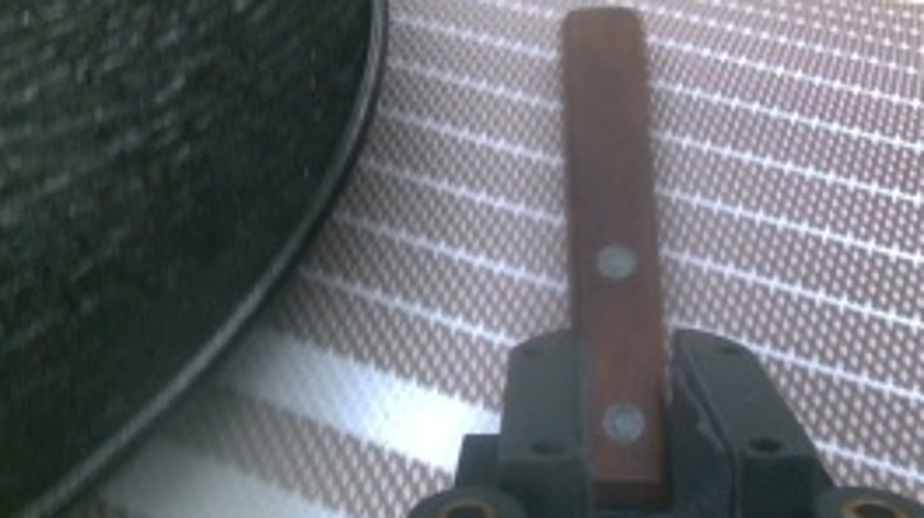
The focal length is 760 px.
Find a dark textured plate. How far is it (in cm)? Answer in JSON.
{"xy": [96, 92], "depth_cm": 13.9}
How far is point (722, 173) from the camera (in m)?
0.137
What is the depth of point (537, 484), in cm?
7.1
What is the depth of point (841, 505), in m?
0.067
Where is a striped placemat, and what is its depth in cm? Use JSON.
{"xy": [918, 218], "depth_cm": 13.0}
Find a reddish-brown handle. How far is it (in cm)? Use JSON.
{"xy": [603, 78], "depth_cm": 12.2}
